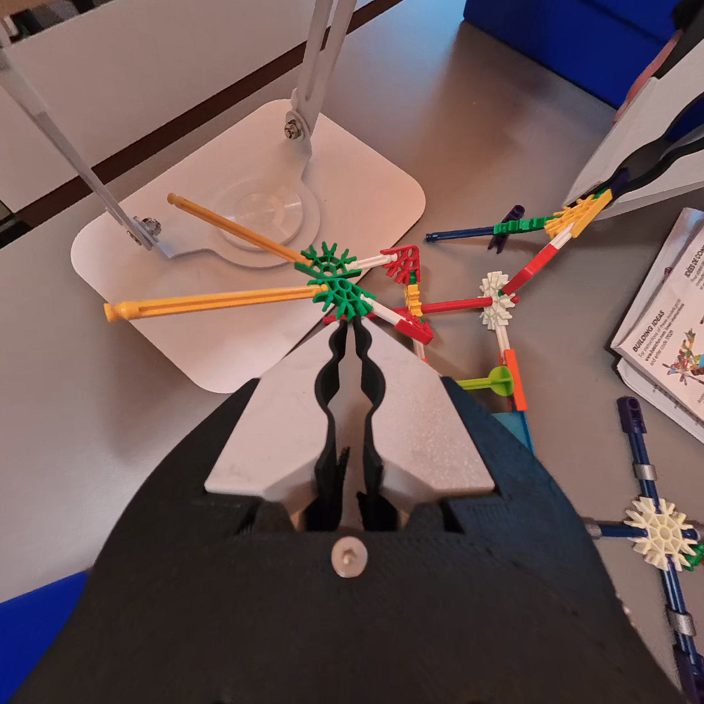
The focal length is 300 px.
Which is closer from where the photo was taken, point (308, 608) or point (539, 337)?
point (308, 608)

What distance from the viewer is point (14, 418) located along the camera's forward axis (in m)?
0.17

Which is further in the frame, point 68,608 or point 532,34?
point 532,34

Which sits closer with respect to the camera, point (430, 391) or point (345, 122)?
point (430, 391)

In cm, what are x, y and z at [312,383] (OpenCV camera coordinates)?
(-1.2, 1.0, 9.3)

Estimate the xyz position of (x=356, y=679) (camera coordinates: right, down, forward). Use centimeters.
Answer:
(0.1, 4.2, 3.8)

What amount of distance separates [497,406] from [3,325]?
1.054 ft

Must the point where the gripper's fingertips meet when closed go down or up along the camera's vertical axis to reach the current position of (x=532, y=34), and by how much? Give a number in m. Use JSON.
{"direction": "up", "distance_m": 0.295}

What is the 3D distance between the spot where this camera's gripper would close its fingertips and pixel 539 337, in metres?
0.15

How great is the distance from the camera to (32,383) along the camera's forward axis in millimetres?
178

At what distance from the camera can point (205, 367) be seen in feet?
0.61

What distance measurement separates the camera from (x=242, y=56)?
0.897ft

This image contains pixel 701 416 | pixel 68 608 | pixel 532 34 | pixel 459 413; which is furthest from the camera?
pixel 532 34

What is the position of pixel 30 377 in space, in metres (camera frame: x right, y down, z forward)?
(-0.194, 0.016, 0.178)

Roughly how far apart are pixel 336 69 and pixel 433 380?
33.3cm

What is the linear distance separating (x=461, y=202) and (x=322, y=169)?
0.12 metres

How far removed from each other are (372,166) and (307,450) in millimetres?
248

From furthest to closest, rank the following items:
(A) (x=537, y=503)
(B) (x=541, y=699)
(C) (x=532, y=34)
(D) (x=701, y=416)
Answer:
1. (C) (x=532, y=34)
2. (D) (x=701, y=416)
3. (A) (x=537, y=503)
4. (B) (x=541, y=699)

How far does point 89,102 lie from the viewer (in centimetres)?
24.4

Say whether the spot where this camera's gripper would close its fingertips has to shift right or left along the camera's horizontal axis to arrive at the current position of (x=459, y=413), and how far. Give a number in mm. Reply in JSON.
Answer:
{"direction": "right", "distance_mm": 30}

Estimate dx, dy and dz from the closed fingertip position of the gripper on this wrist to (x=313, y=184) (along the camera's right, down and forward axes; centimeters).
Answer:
(-3.1, -11.6, 8.1)

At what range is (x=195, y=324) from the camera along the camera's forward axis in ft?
0.64

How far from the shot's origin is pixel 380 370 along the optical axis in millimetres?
98

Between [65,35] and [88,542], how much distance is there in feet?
1.36

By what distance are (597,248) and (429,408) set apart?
0.842 ft

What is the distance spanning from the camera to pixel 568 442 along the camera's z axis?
0.19 metres

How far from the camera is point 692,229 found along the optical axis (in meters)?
0.25
